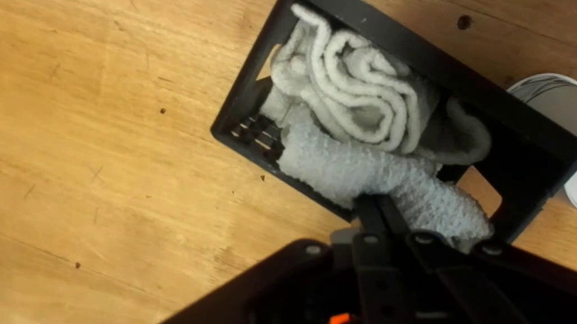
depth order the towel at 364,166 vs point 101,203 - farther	Point 101,203.
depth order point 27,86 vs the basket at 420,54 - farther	Point 27,86.
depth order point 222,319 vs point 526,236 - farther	Point 526,236.
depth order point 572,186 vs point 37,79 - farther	Point 37,79.
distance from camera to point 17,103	33.9 centimetres.
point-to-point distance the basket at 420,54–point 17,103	32.8 centimetres.
